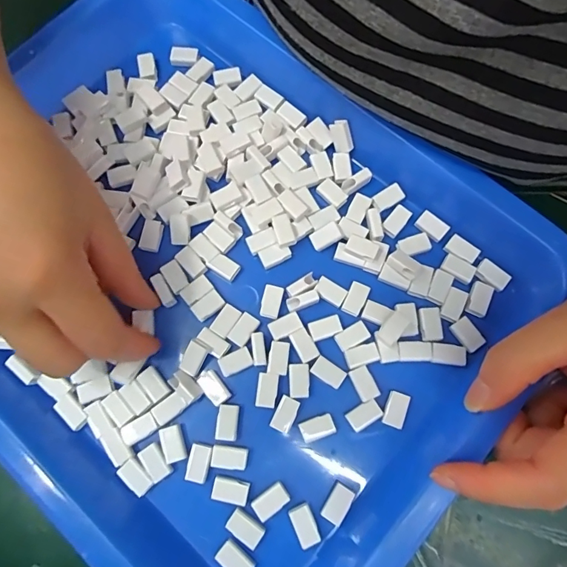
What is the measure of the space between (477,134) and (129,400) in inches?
8.51

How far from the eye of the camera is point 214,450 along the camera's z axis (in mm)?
213

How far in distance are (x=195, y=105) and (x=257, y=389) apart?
0.575 ft

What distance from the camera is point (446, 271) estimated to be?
0.237 meters

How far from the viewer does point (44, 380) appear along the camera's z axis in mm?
222

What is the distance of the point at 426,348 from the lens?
0.740 ft

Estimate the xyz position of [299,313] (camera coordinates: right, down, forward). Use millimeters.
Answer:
(9, 16, 232)

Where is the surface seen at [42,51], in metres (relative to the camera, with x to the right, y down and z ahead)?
(-0.143, -0.138, 0.250)

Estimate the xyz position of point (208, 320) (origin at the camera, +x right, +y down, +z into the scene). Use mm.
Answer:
(-41, 21, 233)

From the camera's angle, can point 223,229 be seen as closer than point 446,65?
No

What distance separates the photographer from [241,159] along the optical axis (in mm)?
255

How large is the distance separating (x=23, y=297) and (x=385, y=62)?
179mm

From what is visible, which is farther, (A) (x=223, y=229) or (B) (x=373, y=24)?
(A) (x=223, y=229)

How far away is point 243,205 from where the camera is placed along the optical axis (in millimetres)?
248

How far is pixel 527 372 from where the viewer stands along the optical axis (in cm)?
18.1

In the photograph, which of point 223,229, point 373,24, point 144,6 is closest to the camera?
point 373,24

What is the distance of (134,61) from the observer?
0.278m

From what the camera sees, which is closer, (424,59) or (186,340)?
(424,59)

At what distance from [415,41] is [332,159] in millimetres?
91

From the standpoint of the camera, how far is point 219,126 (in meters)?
0.256

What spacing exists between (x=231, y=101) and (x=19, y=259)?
16.5cm

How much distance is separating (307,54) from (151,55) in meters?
0.124

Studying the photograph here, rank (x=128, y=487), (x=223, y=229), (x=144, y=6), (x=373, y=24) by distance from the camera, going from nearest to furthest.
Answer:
(x=373, y=24), (x=128, y=487), (x=223, y=229), (x=144, y=6)
